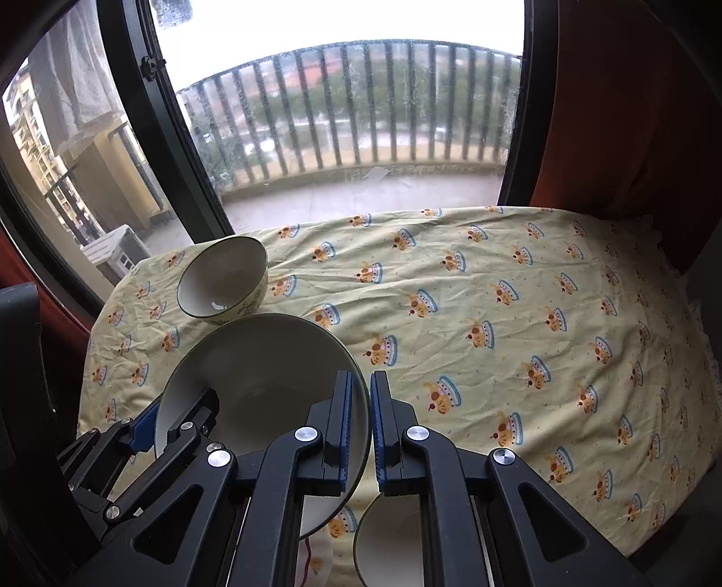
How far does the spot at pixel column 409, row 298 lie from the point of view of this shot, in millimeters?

Approx. 341 millimeters.

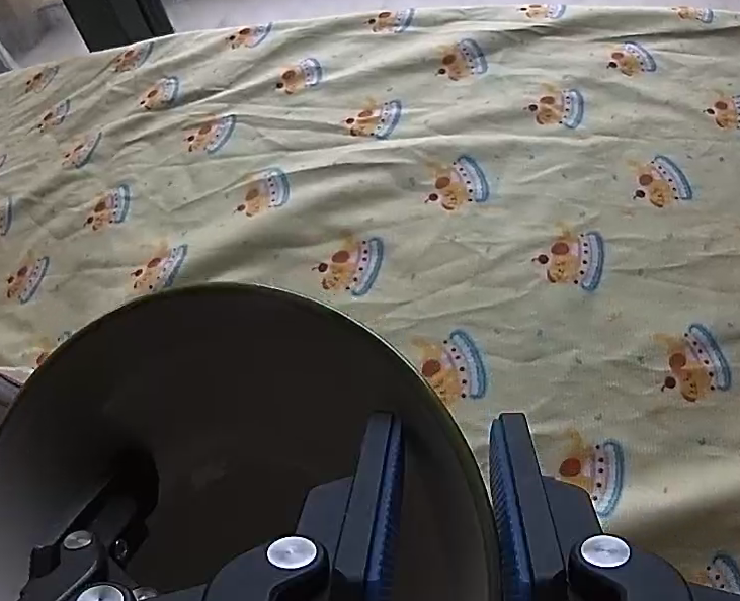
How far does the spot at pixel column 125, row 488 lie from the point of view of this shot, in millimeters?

Approx. 147 millimeters.

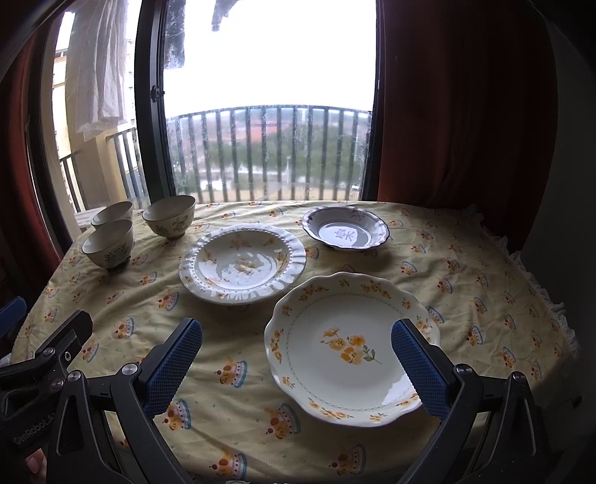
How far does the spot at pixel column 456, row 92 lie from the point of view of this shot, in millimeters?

Approx. 367 millimeters.

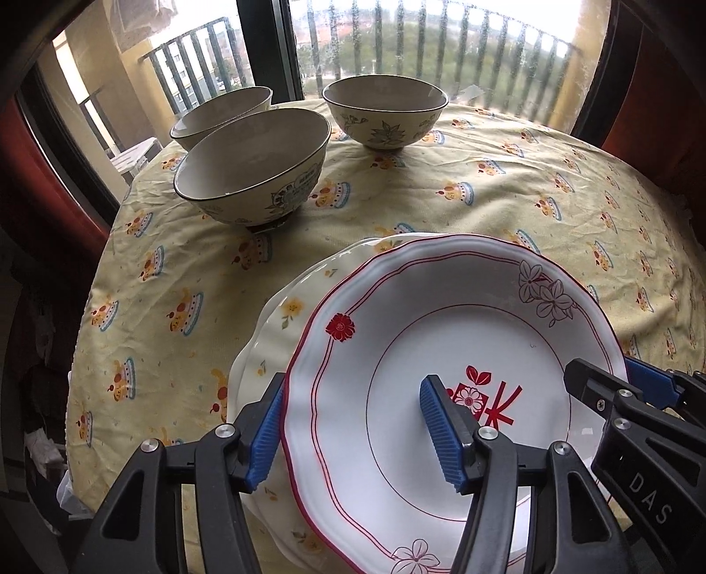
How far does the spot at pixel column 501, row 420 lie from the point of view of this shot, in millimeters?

Approx. 116 millimeters.

